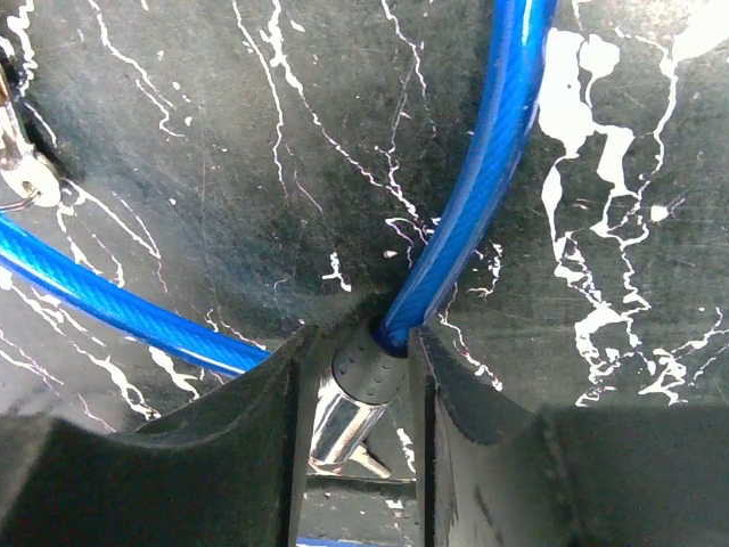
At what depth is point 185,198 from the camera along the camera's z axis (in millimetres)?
151

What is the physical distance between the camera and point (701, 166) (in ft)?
0.362

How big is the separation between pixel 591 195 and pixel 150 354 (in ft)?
0.593

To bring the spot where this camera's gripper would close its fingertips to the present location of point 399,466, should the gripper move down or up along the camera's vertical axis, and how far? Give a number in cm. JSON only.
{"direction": "down", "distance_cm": 7.1}

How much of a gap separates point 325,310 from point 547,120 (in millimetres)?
94

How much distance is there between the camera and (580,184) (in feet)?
0.393

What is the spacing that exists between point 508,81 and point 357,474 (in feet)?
0.672

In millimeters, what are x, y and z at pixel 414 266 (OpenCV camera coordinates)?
(15, -2, 149)

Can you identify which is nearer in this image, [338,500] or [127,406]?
[127,406]

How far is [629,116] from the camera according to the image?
0.107 m

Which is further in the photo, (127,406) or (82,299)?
(127,406)

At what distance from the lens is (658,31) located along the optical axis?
0.095m

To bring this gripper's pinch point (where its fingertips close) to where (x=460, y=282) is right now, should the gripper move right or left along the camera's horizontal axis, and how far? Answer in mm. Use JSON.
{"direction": "right", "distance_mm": 30}

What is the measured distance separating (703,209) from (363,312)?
0.102m

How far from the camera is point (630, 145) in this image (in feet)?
0.365

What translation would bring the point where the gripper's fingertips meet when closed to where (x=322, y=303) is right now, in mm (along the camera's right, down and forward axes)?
(-13, -9, 19)

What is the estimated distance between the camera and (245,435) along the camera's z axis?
0.073 m

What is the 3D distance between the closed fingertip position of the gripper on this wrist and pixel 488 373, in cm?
5.3

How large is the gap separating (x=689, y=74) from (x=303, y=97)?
85 millimetres

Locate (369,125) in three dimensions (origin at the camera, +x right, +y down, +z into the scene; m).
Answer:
(0.001, -0.036, 0.123)

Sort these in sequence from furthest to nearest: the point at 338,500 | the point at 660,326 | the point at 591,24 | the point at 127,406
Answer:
the point at 338,500 > the point at 127,406 > the point at 660,326 > the point at 591,24

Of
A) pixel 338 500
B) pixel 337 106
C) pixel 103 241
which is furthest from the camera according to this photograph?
pixel 338 500

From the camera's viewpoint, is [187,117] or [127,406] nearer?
[187,117]

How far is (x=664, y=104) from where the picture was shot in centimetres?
10.4

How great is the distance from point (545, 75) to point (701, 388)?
11.9cm

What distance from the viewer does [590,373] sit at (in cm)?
16.2

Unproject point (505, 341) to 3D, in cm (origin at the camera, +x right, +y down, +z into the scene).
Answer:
(4.7, 2.2, 16.1)
